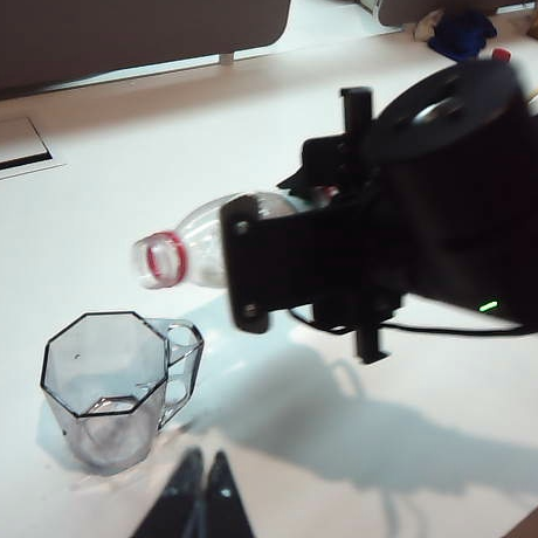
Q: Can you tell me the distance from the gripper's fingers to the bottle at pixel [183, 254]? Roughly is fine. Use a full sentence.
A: The Euclidean distance from the gripper fingertips to the bottle at pixel [183, 254] is 21 cm.
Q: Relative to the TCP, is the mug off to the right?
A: No
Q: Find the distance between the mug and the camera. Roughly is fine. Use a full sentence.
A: The mug is at a depth of 42 cm.
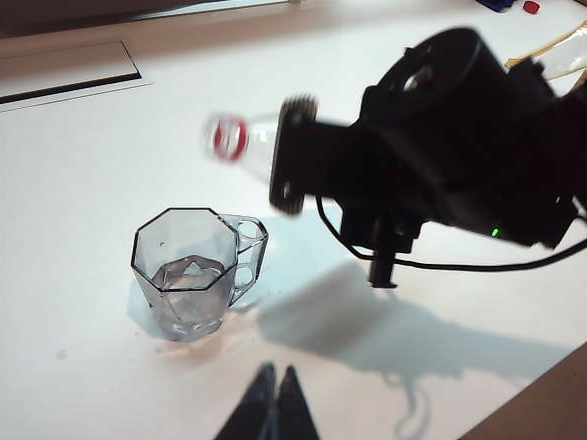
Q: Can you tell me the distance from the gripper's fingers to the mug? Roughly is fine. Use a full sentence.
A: The Euclidean distance from the gripper fingertips to the mug is 35 cm.
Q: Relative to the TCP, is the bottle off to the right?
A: No
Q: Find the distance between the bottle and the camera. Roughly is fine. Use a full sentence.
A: The bottle is at a depth of 31 cm.
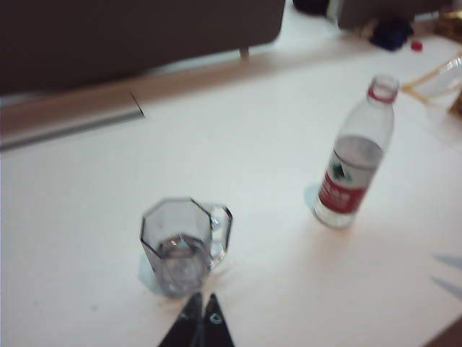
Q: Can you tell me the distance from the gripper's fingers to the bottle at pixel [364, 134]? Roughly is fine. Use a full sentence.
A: The Euclidean distance from the gripper fingertips to the bottle at pixel [364, 134] is 35 cm.
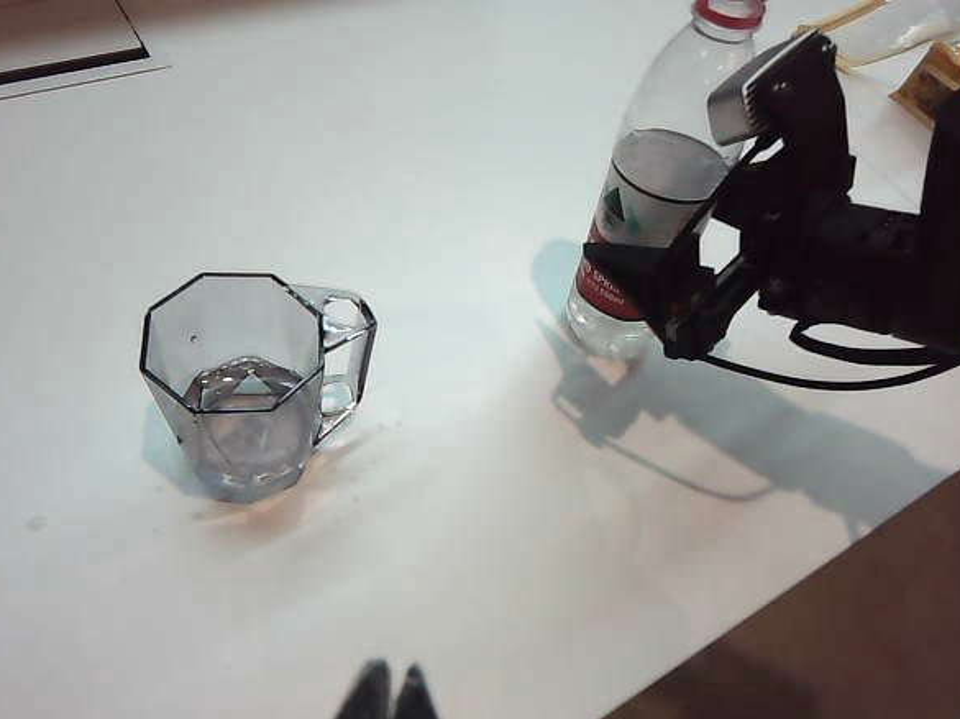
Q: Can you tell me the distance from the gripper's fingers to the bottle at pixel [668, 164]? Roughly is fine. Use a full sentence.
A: The Euclidean distance from the gripper fingertips to the bottle at pixel [668, 164] is 34 cm.
